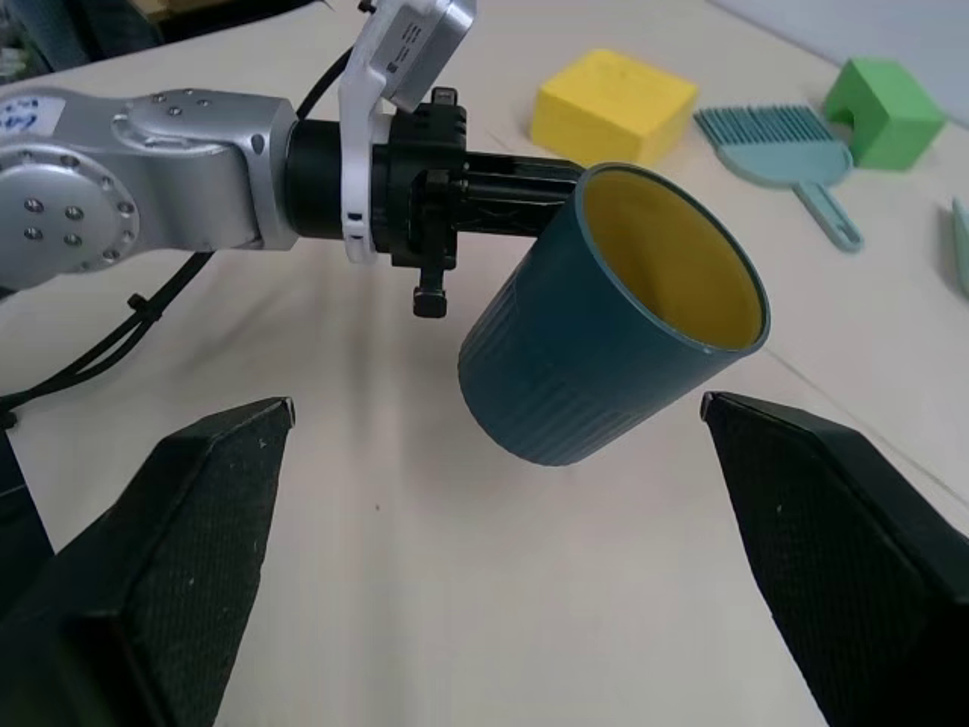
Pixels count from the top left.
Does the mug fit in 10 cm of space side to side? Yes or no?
yes
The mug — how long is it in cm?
11.1
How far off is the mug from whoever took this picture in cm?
17.1
